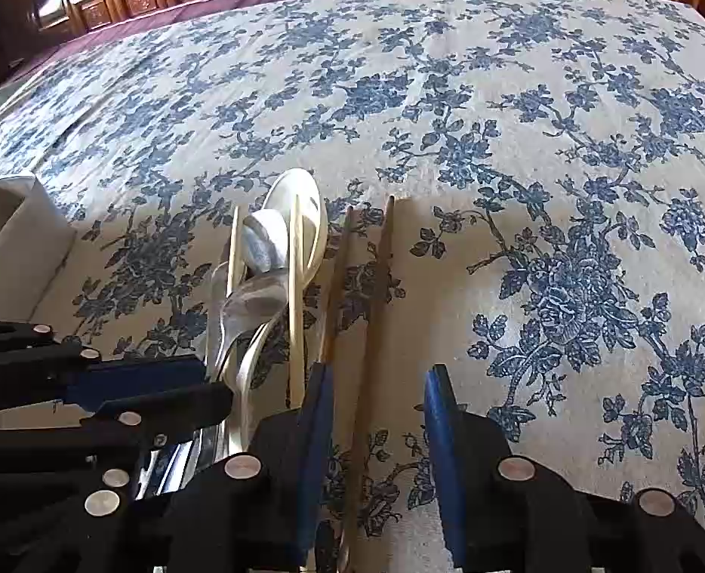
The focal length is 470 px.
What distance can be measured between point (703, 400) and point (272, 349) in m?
0.185

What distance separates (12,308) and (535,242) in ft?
0.993

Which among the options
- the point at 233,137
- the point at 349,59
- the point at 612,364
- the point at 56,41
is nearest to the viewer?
the point at 612,364

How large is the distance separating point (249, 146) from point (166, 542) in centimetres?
28.2

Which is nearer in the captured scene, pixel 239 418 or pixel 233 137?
pixel 239 418

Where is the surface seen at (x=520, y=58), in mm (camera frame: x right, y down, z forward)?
(134, -183, 324)

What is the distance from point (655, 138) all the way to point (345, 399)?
0.246m

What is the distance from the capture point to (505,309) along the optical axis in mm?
190

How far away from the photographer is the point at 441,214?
23.3cm

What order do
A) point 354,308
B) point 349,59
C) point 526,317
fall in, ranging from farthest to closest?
point 349,59 > point 354,308 > point 526,317

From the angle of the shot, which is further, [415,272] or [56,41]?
[56,41]

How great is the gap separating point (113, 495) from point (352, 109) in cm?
29.4

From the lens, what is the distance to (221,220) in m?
0.263

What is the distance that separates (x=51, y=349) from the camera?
0.479 feet

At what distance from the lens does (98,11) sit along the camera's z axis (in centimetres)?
122.5

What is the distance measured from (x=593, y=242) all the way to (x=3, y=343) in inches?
10.10

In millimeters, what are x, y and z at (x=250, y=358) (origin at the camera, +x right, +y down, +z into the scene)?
(-42, 29, 185)

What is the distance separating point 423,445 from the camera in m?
0.163

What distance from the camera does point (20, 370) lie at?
0.419 ft

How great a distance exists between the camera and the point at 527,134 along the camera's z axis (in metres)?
0.261

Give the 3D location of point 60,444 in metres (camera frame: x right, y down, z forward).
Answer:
(-0.077, 0.042, 0.099)

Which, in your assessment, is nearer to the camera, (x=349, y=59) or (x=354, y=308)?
(x=354, y=308)

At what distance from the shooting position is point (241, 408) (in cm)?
17.9
